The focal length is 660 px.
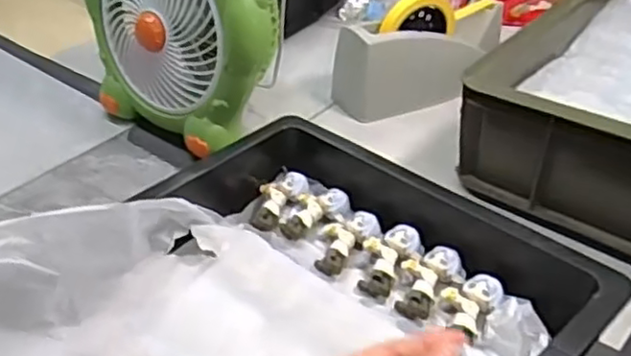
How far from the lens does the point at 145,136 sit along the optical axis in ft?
2.332

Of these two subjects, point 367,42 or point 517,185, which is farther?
point 367,42

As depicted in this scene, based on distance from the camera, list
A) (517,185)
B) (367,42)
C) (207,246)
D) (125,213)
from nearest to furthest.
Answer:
(125,213)
(207,246)
(517,185)
(367,42)

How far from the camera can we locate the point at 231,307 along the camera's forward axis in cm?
48.0

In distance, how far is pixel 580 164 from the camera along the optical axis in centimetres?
60.1

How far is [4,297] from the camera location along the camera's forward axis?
1.313 ft

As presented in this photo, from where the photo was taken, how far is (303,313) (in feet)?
1.586

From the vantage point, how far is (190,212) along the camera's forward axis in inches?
20.17

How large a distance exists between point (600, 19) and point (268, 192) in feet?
1.508

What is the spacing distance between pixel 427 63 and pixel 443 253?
295mm

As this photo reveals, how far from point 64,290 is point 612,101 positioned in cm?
52.6

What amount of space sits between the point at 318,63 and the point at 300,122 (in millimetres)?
288

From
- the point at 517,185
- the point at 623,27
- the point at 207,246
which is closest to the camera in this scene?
the point at 207,246

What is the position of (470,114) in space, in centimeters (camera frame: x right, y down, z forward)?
(13.6, -5.7, 62.5)

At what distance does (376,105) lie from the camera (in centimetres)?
74.1

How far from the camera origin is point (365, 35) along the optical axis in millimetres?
716

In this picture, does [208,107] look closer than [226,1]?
No

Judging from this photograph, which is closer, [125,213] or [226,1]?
[125,213]

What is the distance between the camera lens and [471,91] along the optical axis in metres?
0.609

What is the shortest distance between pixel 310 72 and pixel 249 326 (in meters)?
0.443

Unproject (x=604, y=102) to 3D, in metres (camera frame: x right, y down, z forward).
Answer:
(0.265, -0.072, 0.671)

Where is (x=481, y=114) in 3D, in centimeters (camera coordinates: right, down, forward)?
(14.5, -5.7, 62.5)

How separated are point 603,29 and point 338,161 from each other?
38.3 centimetres
